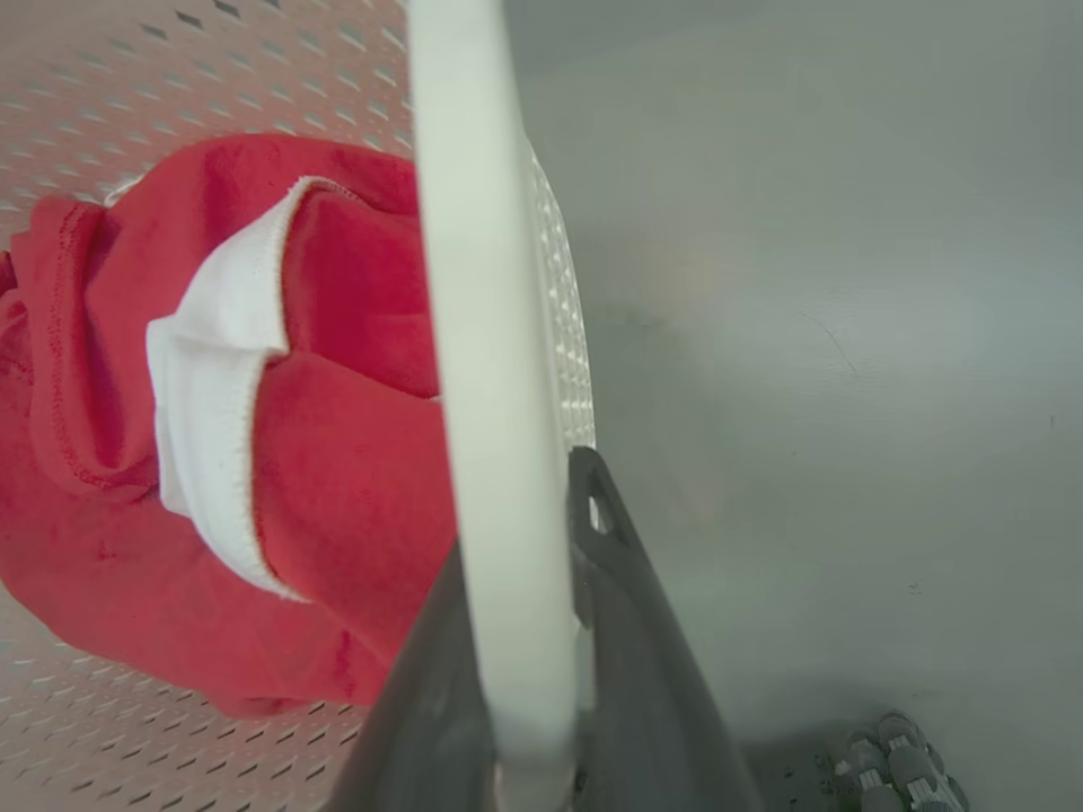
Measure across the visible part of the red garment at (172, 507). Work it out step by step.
Real span: about 15.9 cm
Endpoints: (135, 187), (194, 688)
Span in pixels = sqrt((194 - 135)^2 + (688 - 187)^2) = 504 px
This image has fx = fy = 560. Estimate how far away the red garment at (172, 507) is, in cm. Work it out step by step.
Distance = focal length * real span / span in pixels = 560 * 15.9 / 504 = 17.7 cm
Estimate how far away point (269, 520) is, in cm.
11.2
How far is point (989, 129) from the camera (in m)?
0.303
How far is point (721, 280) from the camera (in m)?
0.354
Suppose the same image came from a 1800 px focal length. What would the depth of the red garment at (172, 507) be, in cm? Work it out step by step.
Distance = focal length * real span / span in pixels = 1800 * 15.9 / 504 = 56.8 cm
